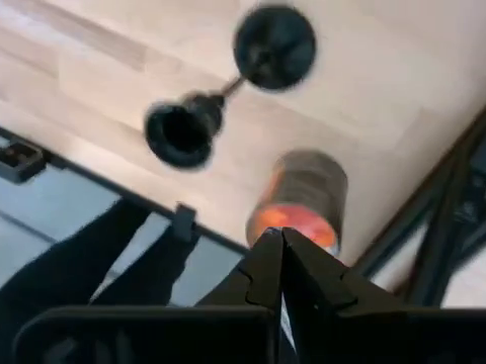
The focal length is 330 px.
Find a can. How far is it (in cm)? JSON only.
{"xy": [302, 202], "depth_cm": 25.5}
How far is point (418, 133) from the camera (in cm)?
28.0
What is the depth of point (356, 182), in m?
0.32
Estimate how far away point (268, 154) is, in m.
0.34
